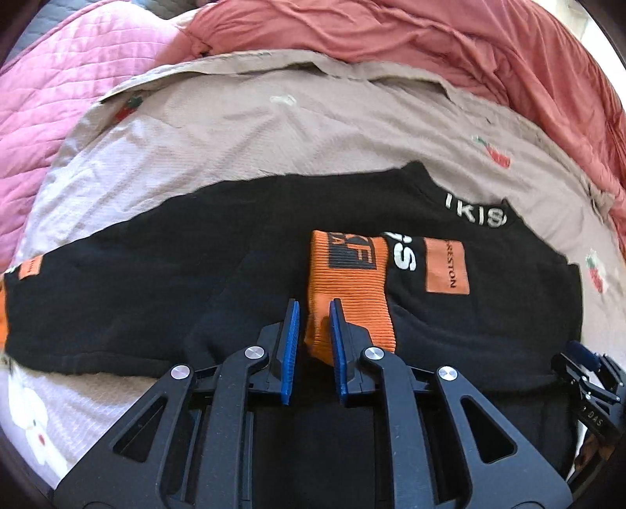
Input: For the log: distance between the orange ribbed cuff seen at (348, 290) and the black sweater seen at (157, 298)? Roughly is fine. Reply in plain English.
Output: The direct distance between the orange ribbed cuff seen at (348, 290) and the black sweater seen at (157, 298) works out to 123 mm.
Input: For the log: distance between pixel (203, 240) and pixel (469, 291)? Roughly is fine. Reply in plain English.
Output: The direct distance between pixel (203, 240) and pixel (469, 291) works out to 202 mm.
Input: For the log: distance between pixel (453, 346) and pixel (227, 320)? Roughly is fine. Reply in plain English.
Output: The direct distance between pixel (453, 346) and pixel (227, 320) works out to 141 mm.
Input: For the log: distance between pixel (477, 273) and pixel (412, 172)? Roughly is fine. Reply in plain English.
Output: The direct distance between pixel (477, 273) and pixel (412, 172) works out to 106 mm.
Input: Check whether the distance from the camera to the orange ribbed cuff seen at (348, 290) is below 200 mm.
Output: Yep
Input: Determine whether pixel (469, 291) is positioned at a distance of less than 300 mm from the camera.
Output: Yep
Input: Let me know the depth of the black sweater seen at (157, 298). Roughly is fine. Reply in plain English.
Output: In this image, the depth of the black sweater seen at (157, 298) is roughly 131 mm.
